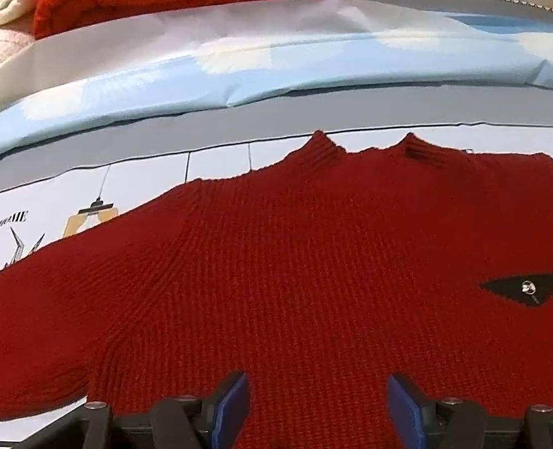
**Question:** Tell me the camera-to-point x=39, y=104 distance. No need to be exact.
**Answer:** Around 57 cm.

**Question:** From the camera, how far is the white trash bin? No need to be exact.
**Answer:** No white trash bin in view, so I can't say.

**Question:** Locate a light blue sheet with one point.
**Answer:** x=333, y=56

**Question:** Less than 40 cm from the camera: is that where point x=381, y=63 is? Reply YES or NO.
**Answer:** NO

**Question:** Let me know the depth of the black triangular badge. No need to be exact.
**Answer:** It's about 28 cm away.

